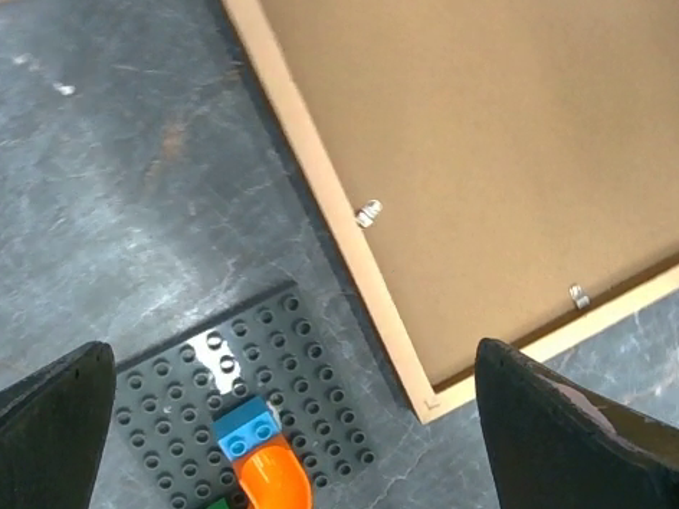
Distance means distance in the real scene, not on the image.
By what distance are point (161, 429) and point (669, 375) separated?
33.9cm

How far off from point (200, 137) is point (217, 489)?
20.5 centimetres

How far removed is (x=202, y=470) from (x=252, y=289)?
0.112m

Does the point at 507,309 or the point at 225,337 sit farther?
the point at 507,309

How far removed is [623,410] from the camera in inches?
3.99

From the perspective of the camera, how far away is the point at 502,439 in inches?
5.08

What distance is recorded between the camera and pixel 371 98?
1.081 feet

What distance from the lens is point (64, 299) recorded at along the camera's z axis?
32.3cm

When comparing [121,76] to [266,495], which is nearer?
[121,76]

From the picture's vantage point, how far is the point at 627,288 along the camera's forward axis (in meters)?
0.392

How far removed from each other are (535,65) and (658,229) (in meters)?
0.133

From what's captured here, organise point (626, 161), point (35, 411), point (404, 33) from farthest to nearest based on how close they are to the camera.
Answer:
point (626, 161)
point (404, 33)
point (35, 411)

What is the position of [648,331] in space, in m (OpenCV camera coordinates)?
(0.203, 0.051, 0.423)

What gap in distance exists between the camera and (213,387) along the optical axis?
1.139ft

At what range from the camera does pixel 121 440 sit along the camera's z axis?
1.143ft

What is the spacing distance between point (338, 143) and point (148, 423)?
0.617 feet

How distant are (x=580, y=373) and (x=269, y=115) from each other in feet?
0.863

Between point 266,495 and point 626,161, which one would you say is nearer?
point 266,495

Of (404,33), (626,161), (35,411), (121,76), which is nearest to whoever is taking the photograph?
(35,411)

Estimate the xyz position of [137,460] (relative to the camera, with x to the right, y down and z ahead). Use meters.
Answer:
(-0.118, 0.120, 0.351)

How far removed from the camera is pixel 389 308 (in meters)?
0.351

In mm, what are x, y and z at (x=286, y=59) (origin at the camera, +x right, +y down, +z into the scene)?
(-27, -98, 314)

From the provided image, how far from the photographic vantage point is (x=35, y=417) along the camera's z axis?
0.100m
